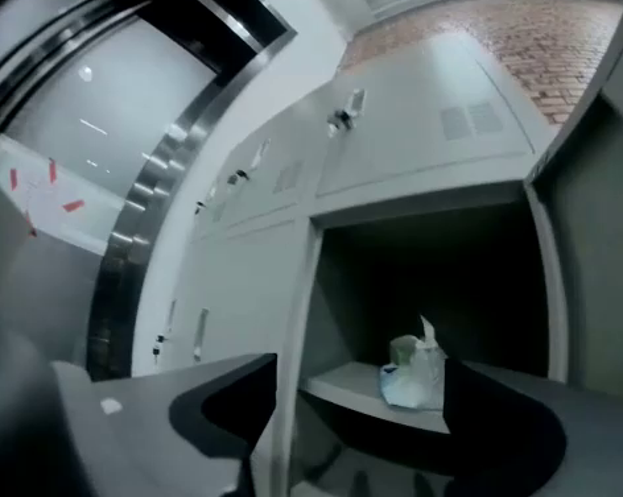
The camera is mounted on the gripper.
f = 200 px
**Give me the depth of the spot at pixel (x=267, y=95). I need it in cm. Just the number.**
107

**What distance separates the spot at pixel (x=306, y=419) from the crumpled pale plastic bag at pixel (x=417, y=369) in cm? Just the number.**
16

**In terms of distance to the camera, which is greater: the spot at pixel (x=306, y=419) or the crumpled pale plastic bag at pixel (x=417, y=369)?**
spot at pixel (x=306, y=419)

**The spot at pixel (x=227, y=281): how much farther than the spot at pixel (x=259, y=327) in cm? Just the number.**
11

